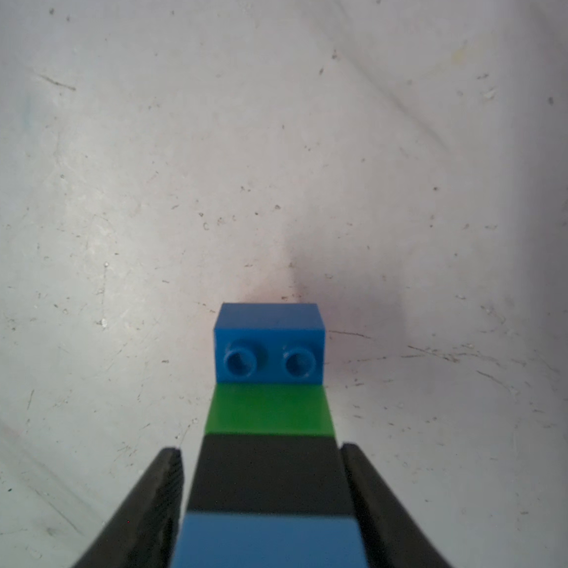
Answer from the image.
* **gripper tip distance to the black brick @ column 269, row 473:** 29 mm.
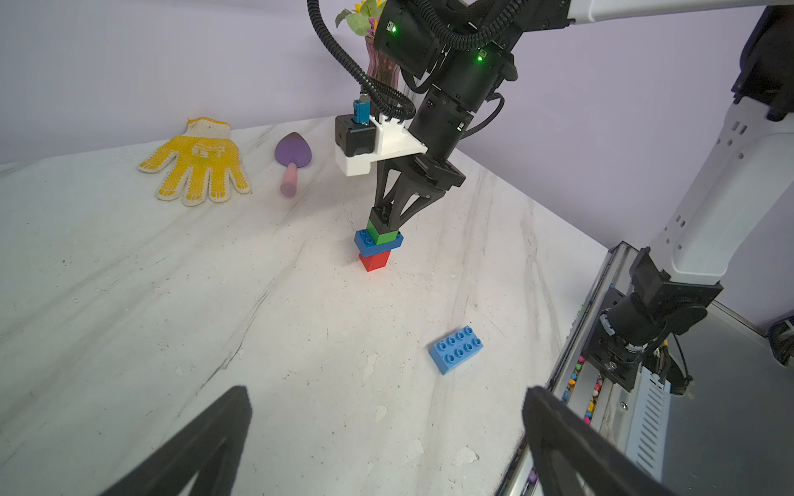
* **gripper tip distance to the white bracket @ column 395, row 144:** 237 mm.
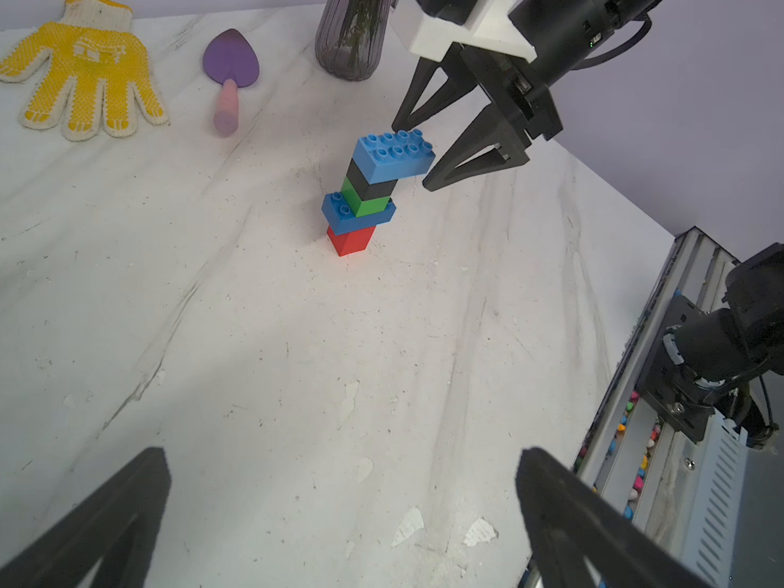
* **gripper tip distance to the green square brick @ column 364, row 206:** 240 mm.
